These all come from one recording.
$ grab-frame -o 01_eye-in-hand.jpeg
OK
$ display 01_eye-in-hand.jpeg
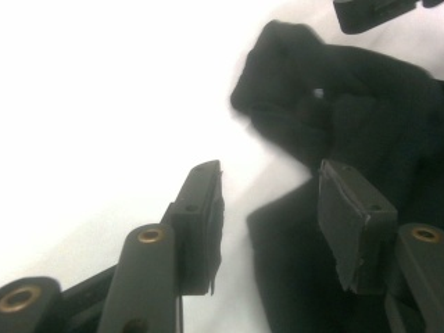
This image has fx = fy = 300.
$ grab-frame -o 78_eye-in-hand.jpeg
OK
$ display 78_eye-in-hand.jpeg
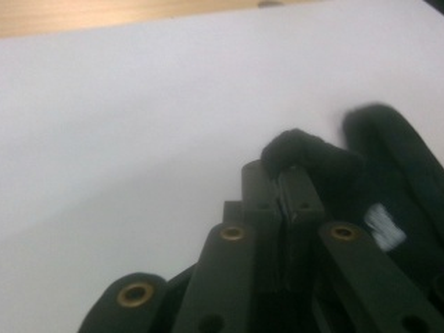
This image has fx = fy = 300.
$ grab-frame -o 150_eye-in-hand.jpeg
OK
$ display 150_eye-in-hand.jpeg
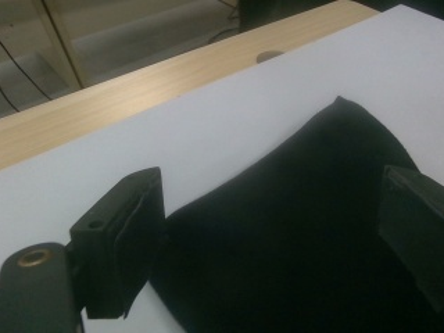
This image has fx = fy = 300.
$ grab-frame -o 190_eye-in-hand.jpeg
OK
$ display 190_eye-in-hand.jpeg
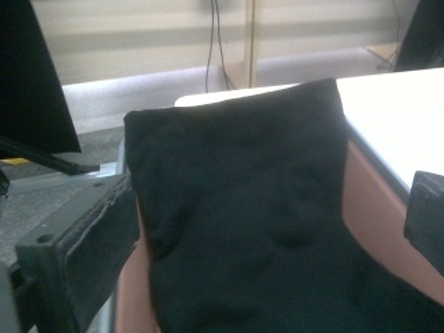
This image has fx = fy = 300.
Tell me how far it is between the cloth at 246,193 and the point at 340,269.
97 mm
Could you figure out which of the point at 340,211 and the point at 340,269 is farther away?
The point at 340,211
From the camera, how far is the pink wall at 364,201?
241 mm
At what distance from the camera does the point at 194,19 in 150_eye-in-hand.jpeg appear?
1903 mm
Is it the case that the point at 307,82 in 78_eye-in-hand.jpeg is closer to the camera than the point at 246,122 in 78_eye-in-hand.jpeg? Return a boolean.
False
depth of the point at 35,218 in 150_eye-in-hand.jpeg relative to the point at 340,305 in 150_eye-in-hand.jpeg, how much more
46 mm
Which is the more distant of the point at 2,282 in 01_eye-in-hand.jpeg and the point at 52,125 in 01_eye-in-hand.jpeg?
The point at 52,125 in 01_eye-in-hand.jpeg
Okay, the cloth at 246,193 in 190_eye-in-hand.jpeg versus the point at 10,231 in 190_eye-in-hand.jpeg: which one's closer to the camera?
The cloth at 246,193 in 190_eye-in-hand.jpeg
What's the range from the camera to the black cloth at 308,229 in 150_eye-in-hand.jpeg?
204 mm
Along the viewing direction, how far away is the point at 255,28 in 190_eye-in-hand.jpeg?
1464 mm
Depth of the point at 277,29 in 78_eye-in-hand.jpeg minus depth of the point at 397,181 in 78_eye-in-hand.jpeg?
86 mm
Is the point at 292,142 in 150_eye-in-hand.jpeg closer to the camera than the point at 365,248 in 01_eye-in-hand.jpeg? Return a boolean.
False
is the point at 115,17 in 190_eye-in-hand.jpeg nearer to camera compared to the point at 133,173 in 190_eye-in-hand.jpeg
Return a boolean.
False
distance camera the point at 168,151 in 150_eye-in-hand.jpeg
258 mm
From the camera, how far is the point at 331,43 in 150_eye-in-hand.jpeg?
375 mm
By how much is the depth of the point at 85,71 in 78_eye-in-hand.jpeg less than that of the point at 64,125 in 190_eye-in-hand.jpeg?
944 mm
